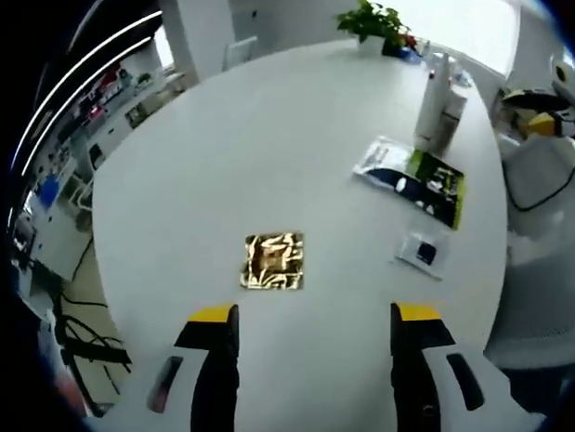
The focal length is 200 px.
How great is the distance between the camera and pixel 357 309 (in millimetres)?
158

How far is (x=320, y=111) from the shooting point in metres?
0.353

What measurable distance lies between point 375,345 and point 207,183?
301 millimetres

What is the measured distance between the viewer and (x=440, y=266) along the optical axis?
159 millimetres

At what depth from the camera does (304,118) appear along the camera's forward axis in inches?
13.58

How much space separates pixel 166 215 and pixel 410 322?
1.050 ft

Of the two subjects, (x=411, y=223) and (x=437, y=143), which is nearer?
(x=411, y=223)

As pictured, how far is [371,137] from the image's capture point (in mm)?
288

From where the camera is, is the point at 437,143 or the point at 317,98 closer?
the point at 437,143

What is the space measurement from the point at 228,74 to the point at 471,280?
105.6 cm

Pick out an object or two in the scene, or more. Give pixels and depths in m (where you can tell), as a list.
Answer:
- gold foil sachet [272,261]: 0.199 m
- potted plant [373,21]
- small blue-printed sachet [423,251]: 0.173 m
- white chair [541,272]

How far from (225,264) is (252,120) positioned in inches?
11.92

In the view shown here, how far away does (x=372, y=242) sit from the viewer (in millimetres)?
191

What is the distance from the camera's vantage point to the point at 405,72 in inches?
20.69

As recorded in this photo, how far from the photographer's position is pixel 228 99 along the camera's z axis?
482 mm

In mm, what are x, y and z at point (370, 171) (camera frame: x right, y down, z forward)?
(108, -60, 240)

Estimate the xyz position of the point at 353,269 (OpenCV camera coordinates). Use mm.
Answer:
(64, 53, 180)
